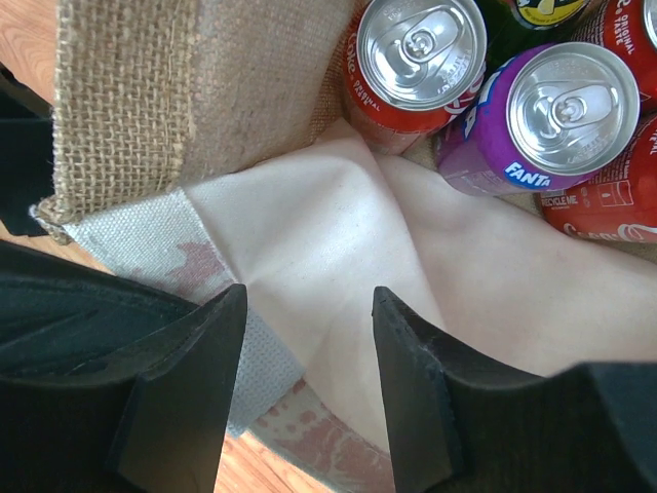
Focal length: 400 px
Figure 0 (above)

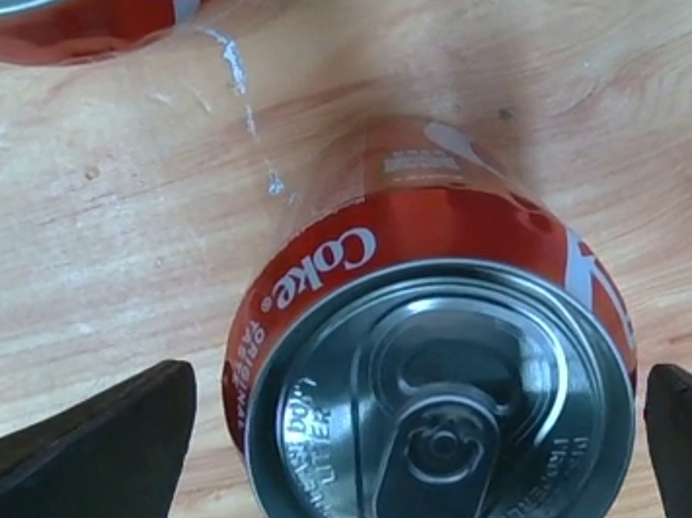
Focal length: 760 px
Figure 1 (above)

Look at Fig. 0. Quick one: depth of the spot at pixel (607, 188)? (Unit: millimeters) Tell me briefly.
About 188 mm.
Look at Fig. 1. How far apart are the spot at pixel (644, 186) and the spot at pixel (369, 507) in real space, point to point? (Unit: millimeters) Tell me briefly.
They're about 142 mm apart.
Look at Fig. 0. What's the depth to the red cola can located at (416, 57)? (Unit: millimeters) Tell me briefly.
Maybe 166 mm.
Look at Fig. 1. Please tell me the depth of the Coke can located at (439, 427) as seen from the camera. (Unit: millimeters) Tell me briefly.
102 mm or so.
